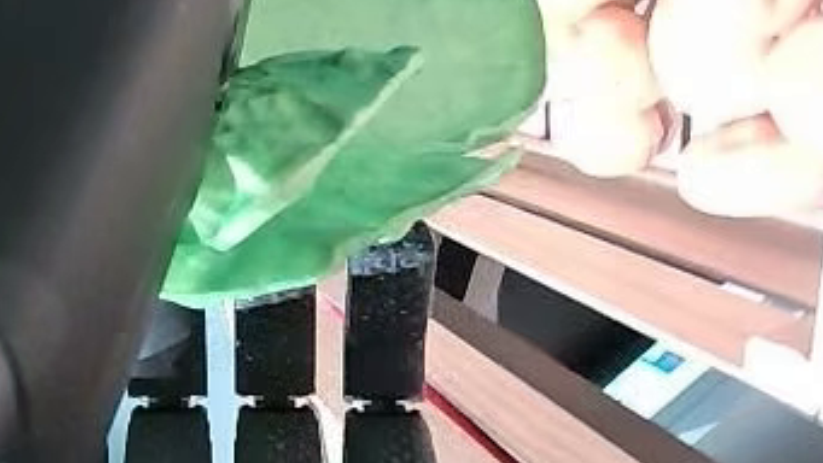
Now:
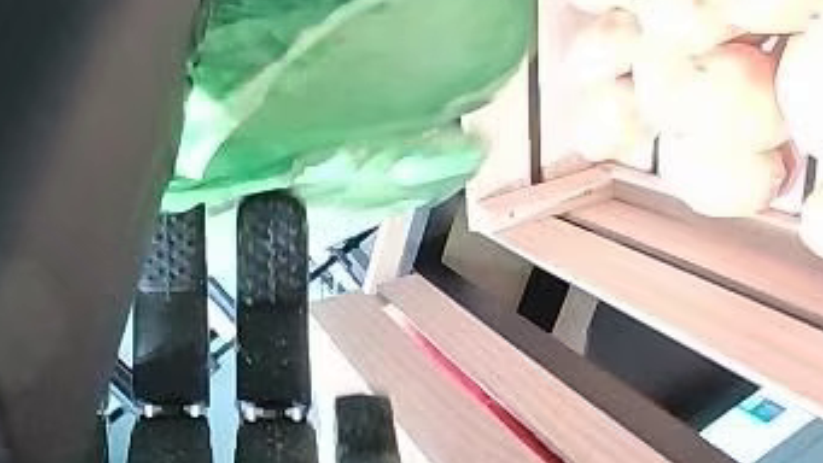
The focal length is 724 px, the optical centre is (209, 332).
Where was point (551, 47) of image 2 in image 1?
hidden
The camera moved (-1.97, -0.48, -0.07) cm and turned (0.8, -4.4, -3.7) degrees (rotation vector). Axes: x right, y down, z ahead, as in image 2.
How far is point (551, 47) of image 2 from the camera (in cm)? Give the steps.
Same point in image 1: hidden, so can't triangulate
Estimated depth: about 60.5 cm
